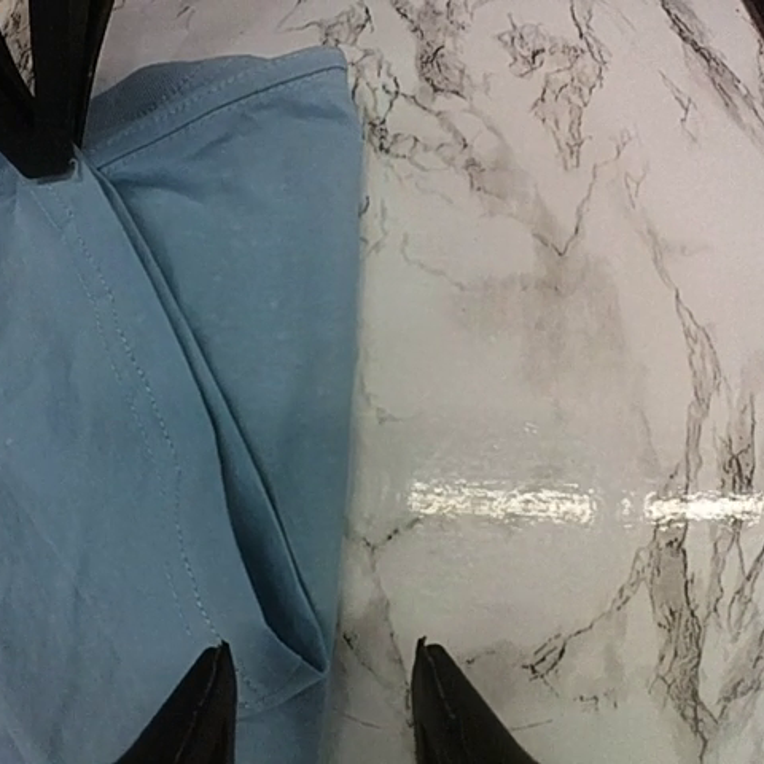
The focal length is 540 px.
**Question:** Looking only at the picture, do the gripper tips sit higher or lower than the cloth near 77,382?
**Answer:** lower

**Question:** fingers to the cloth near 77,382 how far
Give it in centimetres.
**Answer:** ~10.3 centimetres

